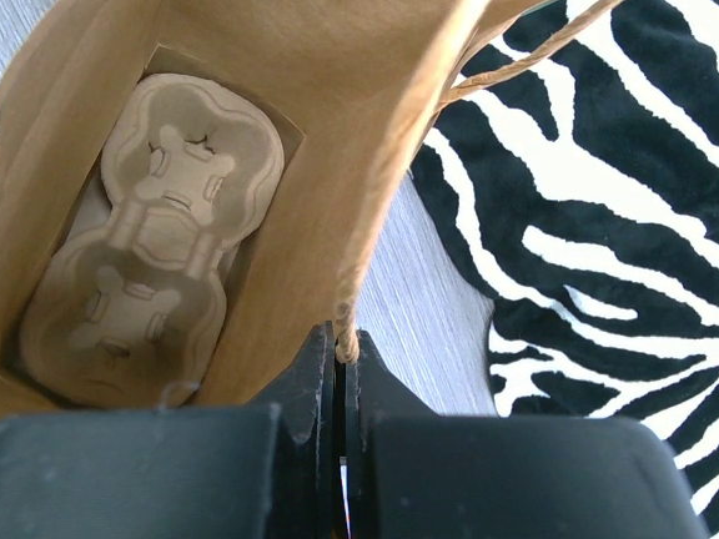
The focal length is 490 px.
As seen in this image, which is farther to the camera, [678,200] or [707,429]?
[707,429]

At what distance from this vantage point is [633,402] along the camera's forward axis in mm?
429

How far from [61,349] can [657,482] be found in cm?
27.5

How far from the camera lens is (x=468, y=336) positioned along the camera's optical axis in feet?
1.622

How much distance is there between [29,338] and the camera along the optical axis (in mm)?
240

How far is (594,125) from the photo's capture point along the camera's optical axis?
0.389 metres

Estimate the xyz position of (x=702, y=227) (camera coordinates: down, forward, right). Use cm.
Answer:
(-3.3, 38.3, 26.8)

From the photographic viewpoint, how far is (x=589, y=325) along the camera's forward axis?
427 mm

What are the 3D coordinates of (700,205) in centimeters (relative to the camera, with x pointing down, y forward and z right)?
(-5.0, 38.2, 26.6)

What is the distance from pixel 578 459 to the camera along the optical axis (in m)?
0.033

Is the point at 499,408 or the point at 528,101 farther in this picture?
the point at 499,408

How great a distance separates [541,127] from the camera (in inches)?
15.94

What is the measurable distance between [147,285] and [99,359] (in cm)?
4.6

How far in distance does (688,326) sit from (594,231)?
110 mm

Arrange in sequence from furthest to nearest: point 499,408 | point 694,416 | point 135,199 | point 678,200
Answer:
point 499,408 → point 694,416 → point 678,200 → point 135,199

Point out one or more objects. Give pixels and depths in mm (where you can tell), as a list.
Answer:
- twine handle (554, 43)
- pulp cup tray (152, 243): 258 mm

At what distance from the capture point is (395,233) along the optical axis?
1.478 feet

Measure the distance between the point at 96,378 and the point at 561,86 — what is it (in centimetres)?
39.4
